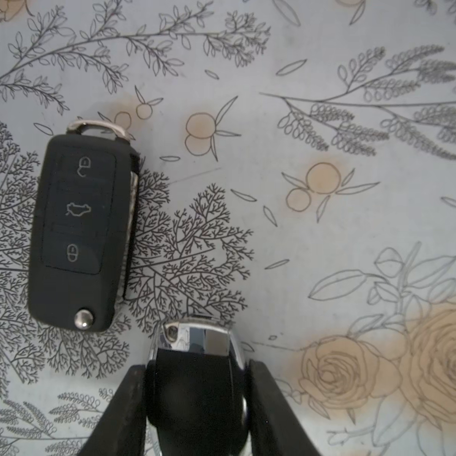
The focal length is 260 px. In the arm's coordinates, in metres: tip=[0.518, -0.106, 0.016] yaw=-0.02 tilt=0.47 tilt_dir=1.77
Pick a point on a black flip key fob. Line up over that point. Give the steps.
Black flip key fob: at (79, 228)
Spot straight below the gripper: (194, 374)
Offset right in the picture ~ -0.036 m
Offset up in the picture ~ 0.051 m
Picture right, in the arm's axes = (cos(yaw), sin(yaw)) = (cos(-0.02), sin(-0.02)) = (1.000, -0.020)
Picture up, in the arm's axes = (-sin(yaw), cos(yaw)) = (0.020, 1.000)
Move = offset right * picture right + offset up * picture up = -0.036 * (1.000, -0.020) + 0.051 * (0.020, 1.000) = (-0.035, 0.052) m
New position = tip + move = (0.518, -0.106) + (-0.035, 0.052) = (0.483, -0.054) m
Length of the move = sqrt((-0.035)**2 + 0.052**2) = 0.063 m
Already lined up (within 0.02 m)? 0.063 >= 0.02, so no
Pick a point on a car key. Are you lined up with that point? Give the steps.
Car key: at (194, 342)
Spot straight below the gripper: (194, 374)
Offset right in the picture ~ 0.001 m
Offset up in the picture ~ 0.015 m
Picture right, in the arm's axes = (cos(yaw), sin(yaw)) = (cos(-0.02), sin(-0.02)) = (1.000, -0.020)
Picture up, in the arm's axes = (-sin(yaw), cos(yaw)) = (0.020, 1.000)
Move = offset right * picture right + offset up * picture up = 0.001 * (1.000, -0.020) + 0.015 * (0.020, 1.000) = (0.001, 0.015) m
New position = tip + move = (0.518, -0.106) + (0.001, 0.015) = (0.519, -0.091) m
Length of the move = sqrt(0.001**2 + 0.015**2) = 0.015 m
Lined up (within 0.02 m)? 0.015 < 0.02, so yes
